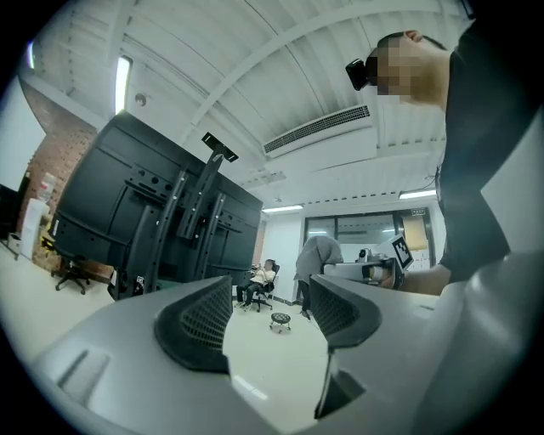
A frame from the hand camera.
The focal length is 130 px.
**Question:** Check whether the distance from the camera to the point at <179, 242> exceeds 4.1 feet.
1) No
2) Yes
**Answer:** 1) No

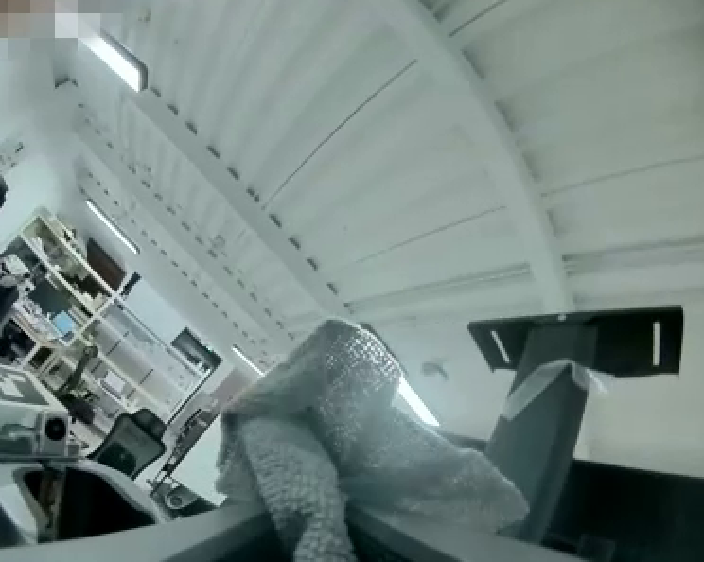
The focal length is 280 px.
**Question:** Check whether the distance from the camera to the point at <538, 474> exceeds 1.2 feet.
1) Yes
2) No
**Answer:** 2) No

